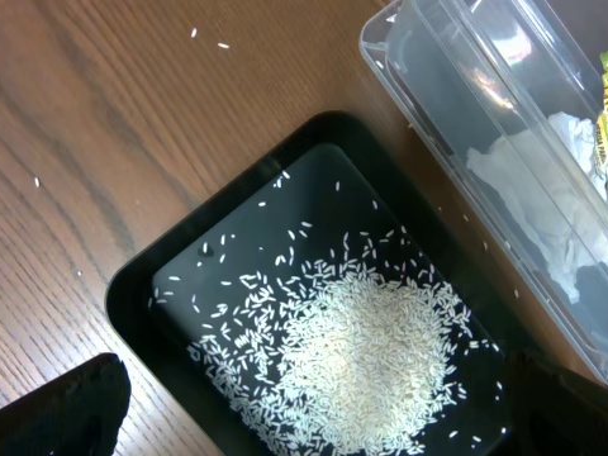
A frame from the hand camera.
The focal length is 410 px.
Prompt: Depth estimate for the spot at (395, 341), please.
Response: Approximately 28.5 centimeters.

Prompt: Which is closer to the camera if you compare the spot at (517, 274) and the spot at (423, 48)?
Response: The spot at (423, 48).

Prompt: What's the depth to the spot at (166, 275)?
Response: Approximately 27.0 centimeters.

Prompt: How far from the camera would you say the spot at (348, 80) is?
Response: Approximately 29.2 centimeters.

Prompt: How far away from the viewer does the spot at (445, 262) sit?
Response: Approximately 28.9 centimeters.

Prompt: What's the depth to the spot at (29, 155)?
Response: Approximately 26.6 centimeters.

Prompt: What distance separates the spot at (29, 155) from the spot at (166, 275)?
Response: Approximately 11.7 centimeters.

